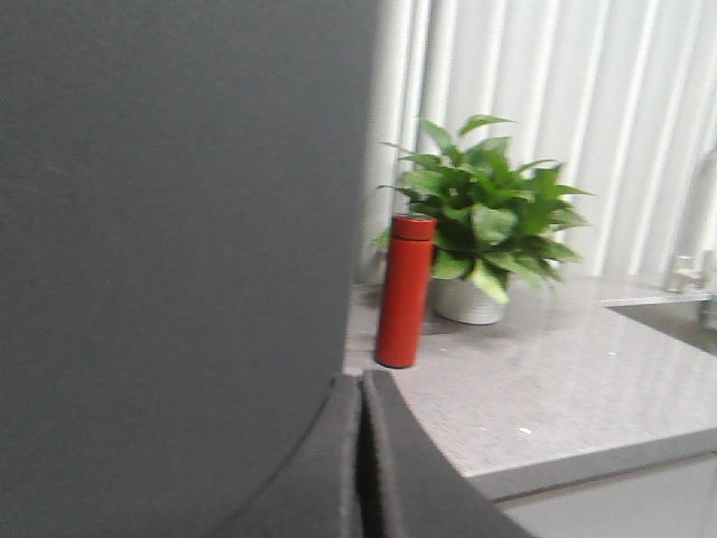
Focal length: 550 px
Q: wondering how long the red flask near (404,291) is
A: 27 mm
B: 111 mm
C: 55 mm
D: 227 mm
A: D
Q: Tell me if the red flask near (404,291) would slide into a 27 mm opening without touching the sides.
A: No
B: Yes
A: A
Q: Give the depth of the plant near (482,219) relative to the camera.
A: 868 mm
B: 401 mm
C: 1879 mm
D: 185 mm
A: A
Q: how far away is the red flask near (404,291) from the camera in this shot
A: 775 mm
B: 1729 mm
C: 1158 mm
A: A
